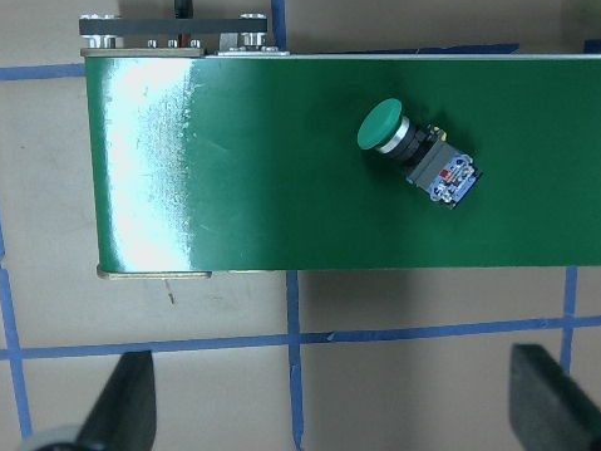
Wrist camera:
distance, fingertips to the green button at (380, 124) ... 236 millimetres
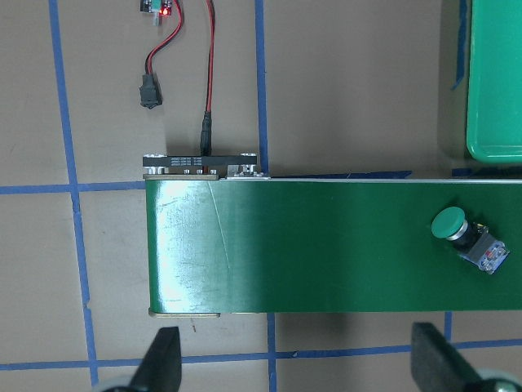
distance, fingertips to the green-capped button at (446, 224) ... 312 millimetres
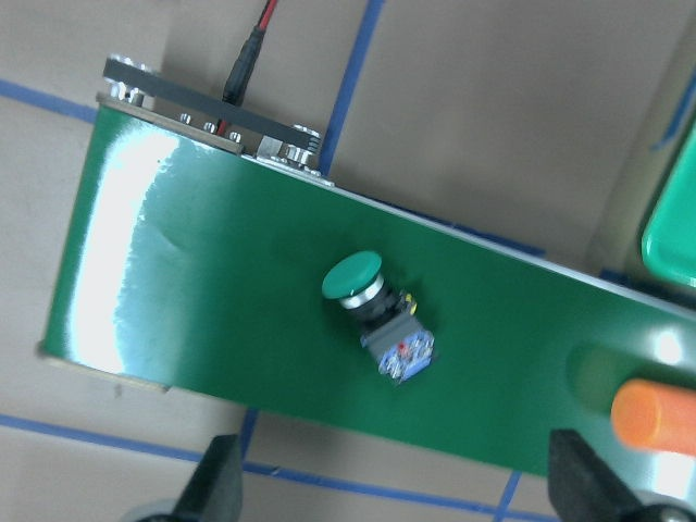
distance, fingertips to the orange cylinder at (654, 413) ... 263 millimetres
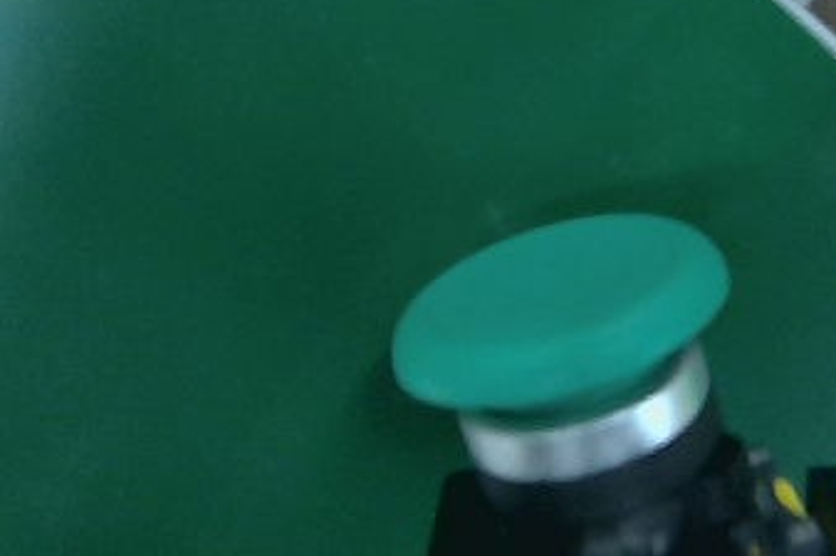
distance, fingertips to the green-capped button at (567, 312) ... 45 millimetres
